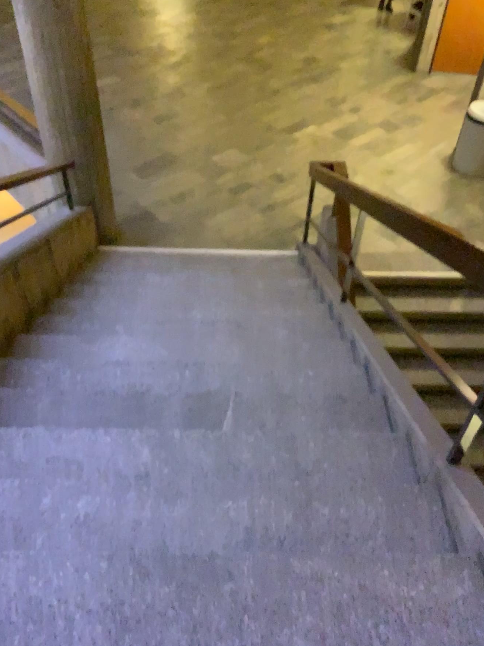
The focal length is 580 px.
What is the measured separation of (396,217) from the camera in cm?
250

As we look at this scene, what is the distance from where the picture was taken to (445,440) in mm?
2103

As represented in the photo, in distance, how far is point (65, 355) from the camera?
2970 millimetres

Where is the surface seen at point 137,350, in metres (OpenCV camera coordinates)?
(-0.55, 0.14, 3.07)

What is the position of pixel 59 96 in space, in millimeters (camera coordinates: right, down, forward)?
(-1437, -1786, 4613)

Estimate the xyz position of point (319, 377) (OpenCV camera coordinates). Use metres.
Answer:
(0.38, 0.27, 2.86)

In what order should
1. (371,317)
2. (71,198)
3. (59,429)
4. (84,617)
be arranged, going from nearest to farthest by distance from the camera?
(84,617) < (59,429) < (371,317) < (71,198)

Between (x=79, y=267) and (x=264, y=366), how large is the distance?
221cm

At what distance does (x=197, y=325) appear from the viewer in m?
3.42

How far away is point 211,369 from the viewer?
291 cm

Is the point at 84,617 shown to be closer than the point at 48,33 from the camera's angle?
Yes

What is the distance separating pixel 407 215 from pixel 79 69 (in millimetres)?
3345

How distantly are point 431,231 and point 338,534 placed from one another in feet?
3.80

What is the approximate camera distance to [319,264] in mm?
4546

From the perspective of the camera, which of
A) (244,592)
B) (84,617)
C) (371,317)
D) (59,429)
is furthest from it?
(371,317)

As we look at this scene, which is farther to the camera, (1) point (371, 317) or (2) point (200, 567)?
(1) point (371, 317)

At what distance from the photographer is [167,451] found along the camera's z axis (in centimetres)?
219

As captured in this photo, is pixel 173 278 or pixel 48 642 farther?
pixel 173 278

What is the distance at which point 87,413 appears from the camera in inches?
97.5

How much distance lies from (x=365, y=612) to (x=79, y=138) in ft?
14.3

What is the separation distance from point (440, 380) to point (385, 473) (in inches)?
21.3

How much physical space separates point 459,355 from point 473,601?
850 mm

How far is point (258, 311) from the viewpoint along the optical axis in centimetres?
366
